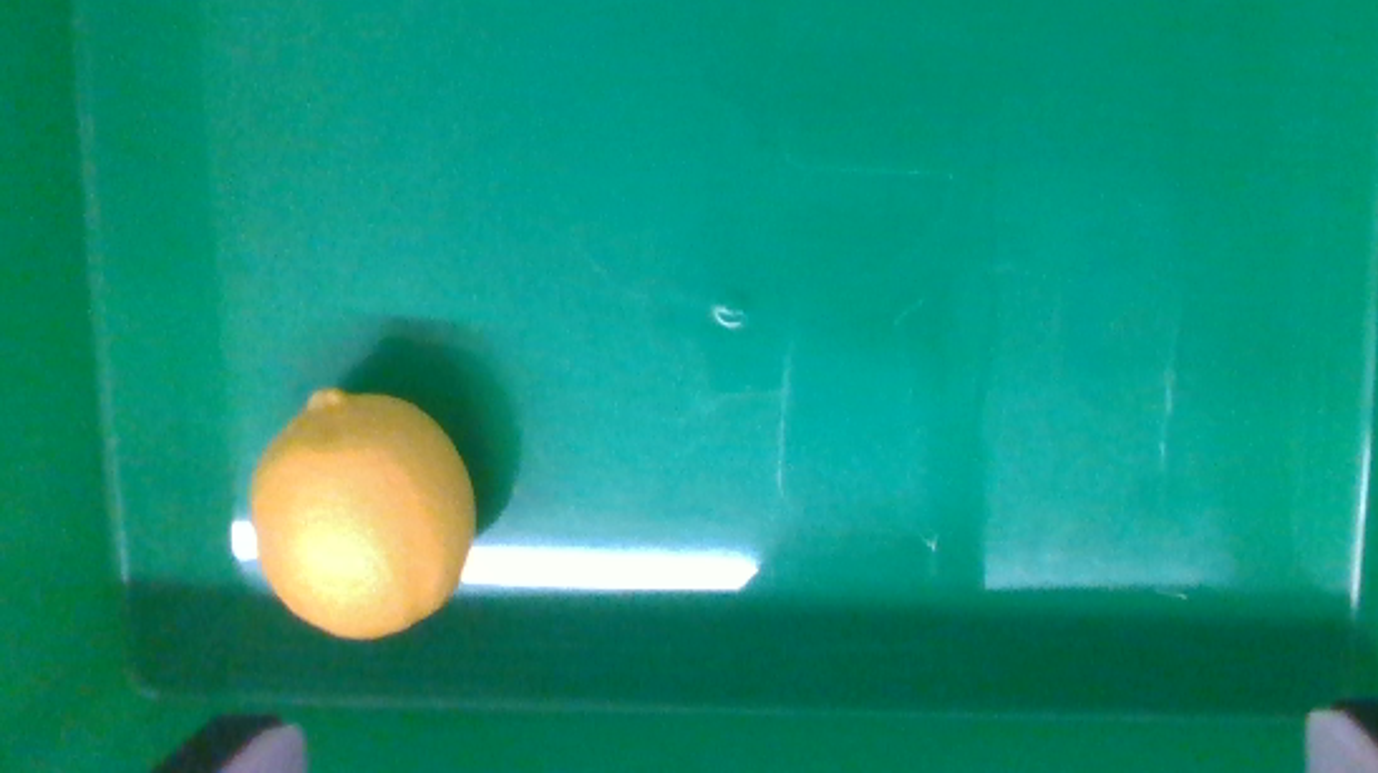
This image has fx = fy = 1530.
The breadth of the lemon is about 5.3cm.
